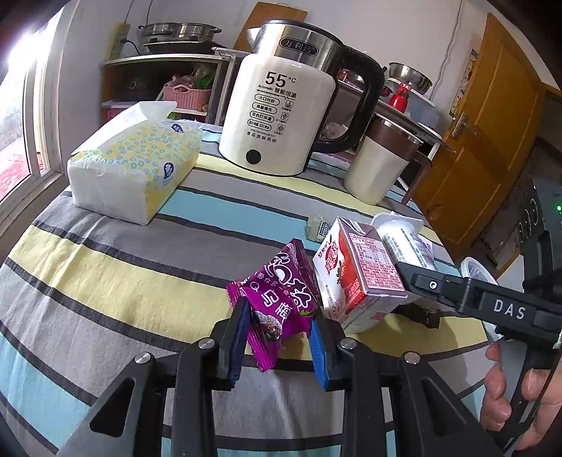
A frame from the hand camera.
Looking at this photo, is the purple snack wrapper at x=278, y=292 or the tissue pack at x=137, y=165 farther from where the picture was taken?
tissue pack
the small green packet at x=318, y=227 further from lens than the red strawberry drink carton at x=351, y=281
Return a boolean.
True
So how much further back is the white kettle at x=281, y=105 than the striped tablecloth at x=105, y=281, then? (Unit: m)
0.109
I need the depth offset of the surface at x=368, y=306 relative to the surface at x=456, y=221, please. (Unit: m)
-1.011
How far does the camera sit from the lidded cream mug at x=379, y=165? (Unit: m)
0.276
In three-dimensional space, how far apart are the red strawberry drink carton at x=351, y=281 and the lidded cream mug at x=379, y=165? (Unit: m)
0.231
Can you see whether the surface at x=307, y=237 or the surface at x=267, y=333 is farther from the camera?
surface at x=307, y=237
